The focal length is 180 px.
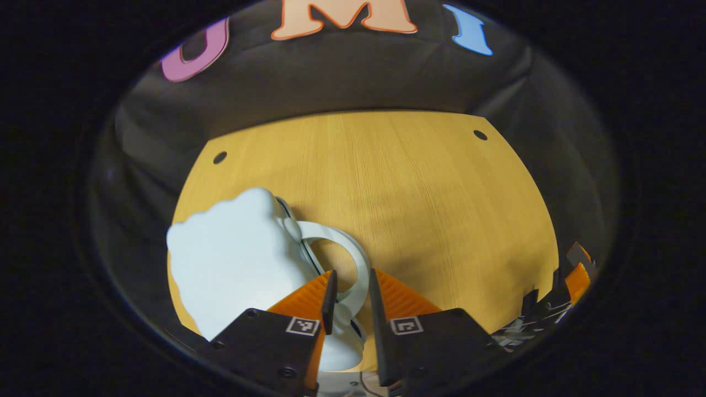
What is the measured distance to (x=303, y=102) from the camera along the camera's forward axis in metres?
0.427

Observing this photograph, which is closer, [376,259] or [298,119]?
[376,259]

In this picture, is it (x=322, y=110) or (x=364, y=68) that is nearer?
(x=364, y=68)

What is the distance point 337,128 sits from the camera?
454mm

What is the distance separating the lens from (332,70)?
329 millimetres

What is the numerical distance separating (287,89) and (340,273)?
522mm

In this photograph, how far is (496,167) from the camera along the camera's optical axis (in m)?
0.361

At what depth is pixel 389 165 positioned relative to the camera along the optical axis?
37.9 cm

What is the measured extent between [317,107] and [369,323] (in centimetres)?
60.1

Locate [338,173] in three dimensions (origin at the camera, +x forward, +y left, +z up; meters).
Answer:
(0.376, 0.030, 0.069)

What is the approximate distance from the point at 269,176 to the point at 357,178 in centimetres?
21.3

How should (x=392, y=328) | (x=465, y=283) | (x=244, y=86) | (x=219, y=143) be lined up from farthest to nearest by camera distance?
(x=219, y=143) > (x=244, y=86) > (x=465, y=283) > (x=392, y=328)

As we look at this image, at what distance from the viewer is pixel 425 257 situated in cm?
27.4

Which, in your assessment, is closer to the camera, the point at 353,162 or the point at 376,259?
the point at 376,259

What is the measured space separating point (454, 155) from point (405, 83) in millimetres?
266

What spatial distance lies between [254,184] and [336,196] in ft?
0.692

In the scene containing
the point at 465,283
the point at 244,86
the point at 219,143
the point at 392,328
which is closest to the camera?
the point at 392,328

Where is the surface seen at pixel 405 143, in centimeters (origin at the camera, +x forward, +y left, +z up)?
(41.1, -13.4, 16.8)

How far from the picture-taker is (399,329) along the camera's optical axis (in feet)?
0.206

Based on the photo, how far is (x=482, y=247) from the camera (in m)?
0.267

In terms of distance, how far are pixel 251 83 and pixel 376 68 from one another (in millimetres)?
338

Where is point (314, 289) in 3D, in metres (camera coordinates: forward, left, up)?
(0.115, 0.029, -0.075)

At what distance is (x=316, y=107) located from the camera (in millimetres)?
451
